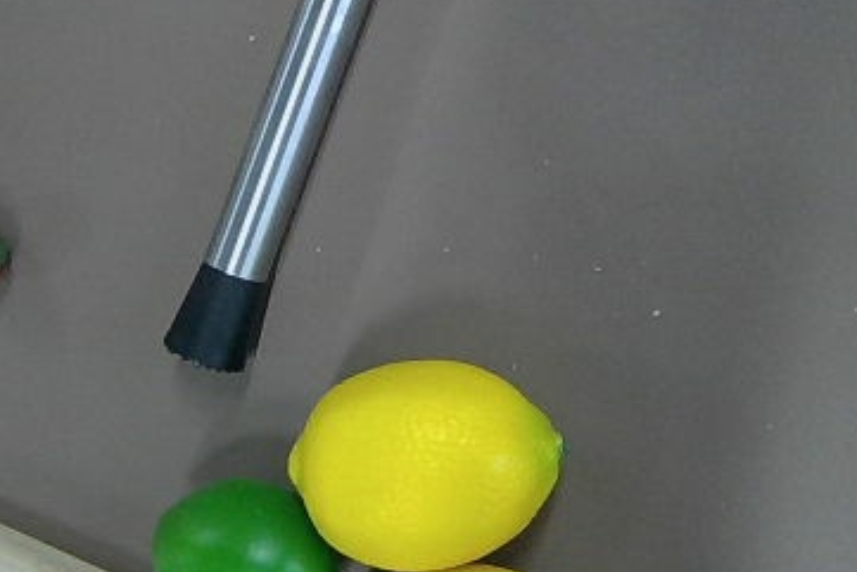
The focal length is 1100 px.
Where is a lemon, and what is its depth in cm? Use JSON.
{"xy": [423, 459], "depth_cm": 34.4}
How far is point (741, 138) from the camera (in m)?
0.376
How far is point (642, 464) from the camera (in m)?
0.377
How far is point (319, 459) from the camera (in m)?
0.355
